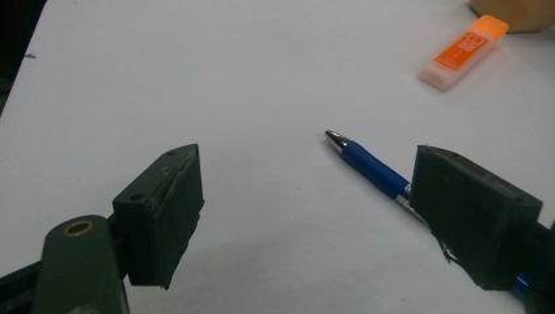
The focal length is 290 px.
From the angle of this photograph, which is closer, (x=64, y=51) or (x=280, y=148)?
(x=280, y=148)

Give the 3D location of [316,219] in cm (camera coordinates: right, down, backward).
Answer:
(2.0, 3.1, -14.4)

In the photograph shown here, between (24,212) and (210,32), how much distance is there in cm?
18.8

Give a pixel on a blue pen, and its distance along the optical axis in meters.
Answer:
(369, 162), 0.158 meters

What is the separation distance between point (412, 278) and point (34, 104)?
0.240m

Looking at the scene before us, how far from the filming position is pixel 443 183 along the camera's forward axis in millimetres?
84

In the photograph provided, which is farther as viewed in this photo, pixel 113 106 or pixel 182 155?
pixel 113 106

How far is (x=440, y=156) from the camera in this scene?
0.280 feet

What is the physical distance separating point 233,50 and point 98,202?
153 millimetres

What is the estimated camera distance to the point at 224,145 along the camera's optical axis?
169mm

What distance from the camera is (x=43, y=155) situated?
0.513 feet

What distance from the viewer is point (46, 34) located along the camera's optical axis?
0.229m

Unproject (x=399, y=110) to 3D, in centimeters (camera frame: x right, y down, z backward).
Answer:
(8.7, -3.3, -20.1)

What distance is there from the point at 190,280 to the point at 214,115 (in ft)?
0.333

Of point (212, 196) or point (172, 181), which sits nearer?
point (172, 181)

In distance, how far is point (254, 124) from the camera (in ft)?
0.596

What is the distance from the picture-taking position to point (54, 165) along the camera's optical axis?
153 millimetres

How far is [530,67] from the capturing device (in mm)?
250
